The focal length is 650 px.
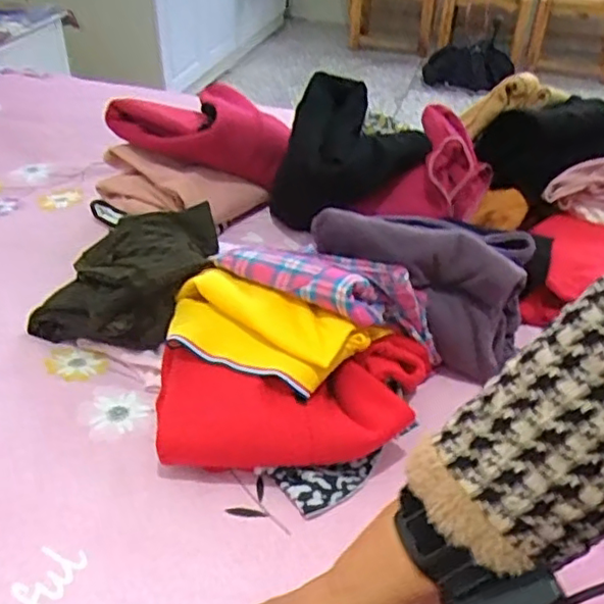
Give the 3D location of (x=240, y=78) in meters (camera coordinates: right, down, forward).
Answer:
(-0.250, -0.908, 2.616)

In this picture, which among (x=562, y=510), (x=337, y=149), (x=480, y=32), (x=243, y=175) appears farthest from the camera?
(x=480, y=32)

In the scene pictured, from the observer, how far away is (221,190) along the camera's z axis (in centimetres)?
83.7

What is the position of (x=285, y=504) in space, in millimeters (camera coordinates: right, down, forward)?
(-14, 169, 539)

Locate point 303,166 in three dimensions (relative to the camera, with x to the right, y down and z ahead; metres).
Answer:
(0.002, -0.165, 0.787)

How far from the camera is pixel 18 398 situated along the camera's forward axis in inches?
23.70

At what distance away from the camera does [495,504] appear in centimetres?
31.6

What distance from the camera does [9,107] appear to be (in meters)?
1.10

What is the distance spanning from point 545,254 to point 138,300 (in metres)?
0.44

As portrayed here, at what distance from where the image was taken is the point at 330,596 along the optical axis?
0.36m

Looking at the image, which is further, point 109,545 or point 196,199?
point 196,199

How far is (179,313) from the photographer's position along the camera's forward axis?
61.6 centimetres

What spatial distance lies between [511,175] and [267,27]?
1.97 metres

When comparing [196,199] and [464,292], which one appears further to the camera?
[196,199]

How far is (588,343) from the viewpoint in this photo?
0.31m

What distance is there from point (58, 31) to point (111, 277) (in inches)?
51.06

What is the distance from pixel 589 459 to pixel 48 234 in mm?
753

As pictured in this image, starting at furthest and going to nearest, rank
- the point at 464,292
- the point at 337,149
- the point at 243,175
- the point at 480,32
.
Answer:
the point at 480,32, the point at 243,175, the point at 337,149, the point at 464,292

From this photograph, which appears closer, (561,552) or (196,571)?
(561,552)

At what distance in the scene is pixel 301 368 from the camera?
22.15 inches

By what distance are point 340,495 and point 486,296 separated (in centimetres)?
23.5

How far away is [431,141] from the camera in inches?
31.89

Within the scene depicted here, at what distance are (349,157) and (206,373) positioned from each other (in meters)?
0.34
